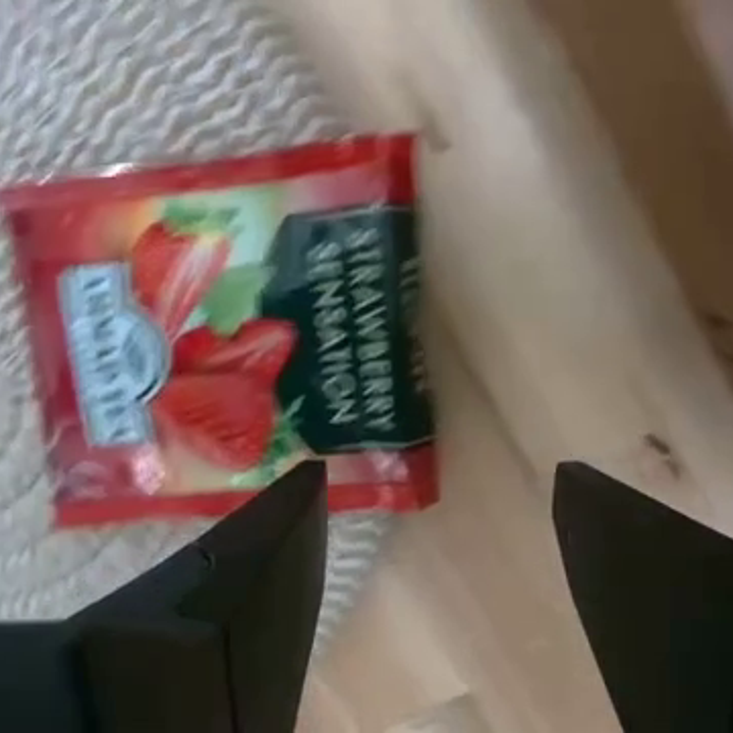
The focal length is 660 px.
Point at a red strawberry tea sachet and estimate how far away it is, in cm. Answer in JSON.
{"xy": [220, 273], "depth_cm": 11.4}
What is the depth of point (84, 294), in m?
0.117
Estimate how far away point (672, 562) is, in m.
0.071
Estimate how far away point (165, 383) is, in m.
0.118
